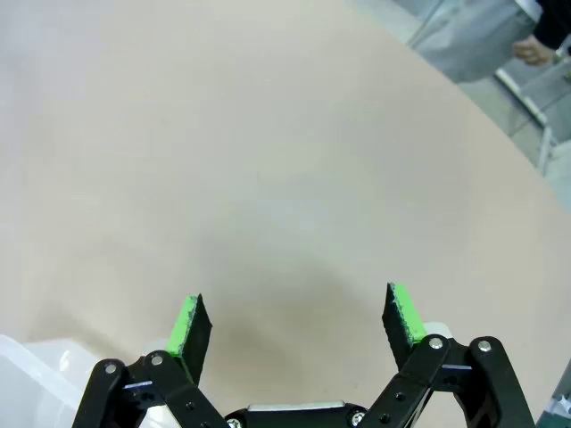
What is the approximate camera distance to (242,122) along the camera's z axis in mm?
253

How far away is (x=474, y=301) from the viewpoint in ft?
0.865

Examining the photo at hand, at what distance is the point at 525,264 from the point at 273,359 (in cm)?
27.5

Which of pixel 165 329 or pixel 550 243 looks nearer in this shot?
pixel 165 329

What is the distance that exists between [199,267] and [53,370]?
171mm

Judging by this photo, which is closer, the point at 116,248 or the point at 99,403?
the point at 99,403

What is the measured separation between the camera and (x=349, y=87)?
26.9 centimetres

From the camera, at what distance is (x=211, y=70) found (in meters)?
0.254

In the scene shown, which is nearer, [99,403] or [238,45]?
[99,403]

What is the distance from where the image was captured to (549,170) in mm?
1395

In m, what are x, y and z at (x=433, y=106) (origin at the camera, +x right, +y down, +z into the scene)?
(0.143, -0.111, 0.280)

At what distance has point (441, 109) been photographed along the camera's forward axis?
11.07 inches

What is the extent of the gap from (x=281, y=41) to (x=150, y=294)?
0.245m

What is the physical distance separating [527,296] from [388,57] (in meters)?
0.291

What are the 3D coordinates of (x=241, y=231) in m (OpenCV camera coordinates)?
(-0.034, 0.008, 0.243)

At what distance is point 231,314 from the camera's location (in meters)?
0.236

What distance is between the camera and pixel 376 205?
0.852ft
